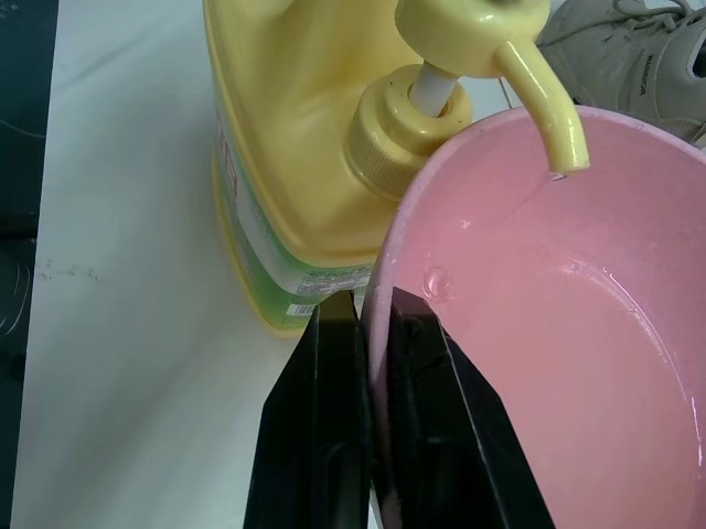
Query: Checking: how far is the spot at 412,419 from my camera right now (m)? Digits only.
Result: 0.061
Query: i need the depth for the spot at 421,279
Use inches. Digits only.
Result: 4.8
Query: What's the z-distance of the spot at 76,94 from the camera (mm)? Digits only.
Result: 253
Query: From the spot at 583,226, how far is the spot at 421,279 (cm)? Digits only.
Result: 6.1
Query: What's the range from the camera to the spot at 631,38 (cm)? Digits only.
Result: 33.5
